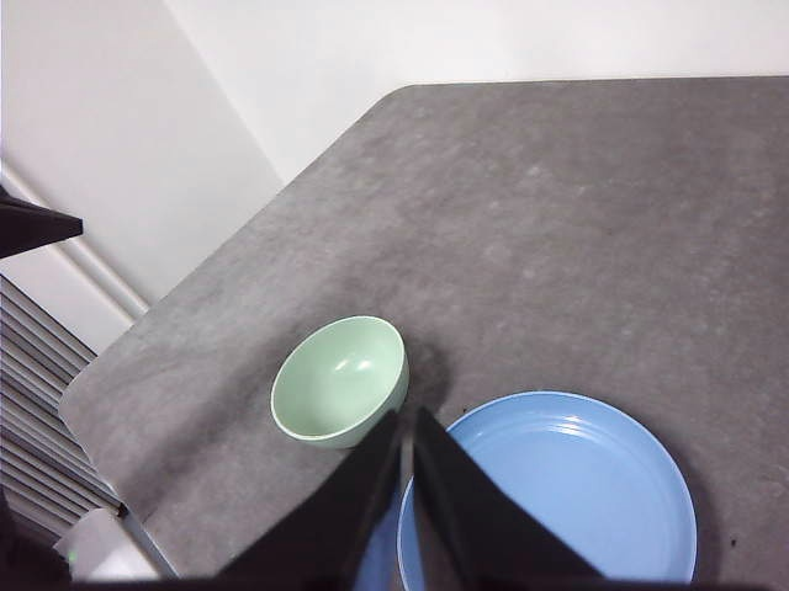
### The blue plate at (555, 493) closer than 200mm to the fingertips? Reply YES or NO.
NO.

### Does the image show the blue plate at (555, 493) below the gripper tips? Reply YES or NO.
YES.

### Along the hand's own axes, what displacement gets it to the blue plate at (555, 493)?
Right 110mm, down 211mm, forward 222mm.

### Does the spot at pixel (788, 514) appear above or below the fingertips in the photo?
Below.

